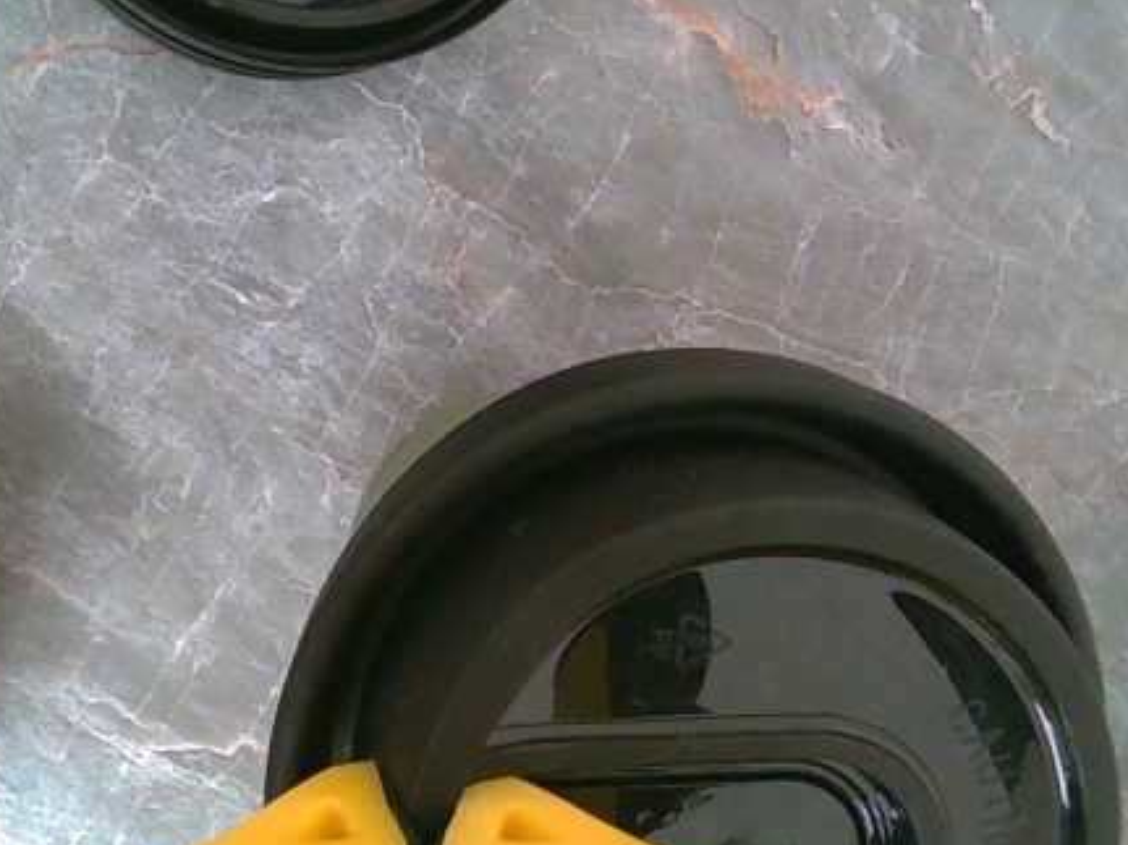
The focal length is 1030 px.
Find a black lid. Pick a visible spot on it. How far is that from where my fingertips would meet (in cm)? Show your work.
Where the fingertips would meet: pixel (424, 835), depth ≈ 9.4 cm
Black lid: pixel (713, 595), depth ≈ 8.9 cm
Ahead = object depth - fingertip depth = 8.9 - 9.4 = -0.5 cm
Right of the fingertips ≈ 2.5 cm
Down from the fingertips ≈ -2.3 cm
Total distance = √(ahead² + right² + down²) = √((-0.5)² + 2.5² + (-2.3)²) = 3.4 cm
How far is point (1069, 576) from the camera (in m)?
0.105
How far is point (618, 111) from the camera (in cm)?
20.1
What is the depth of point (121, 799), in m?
0.211
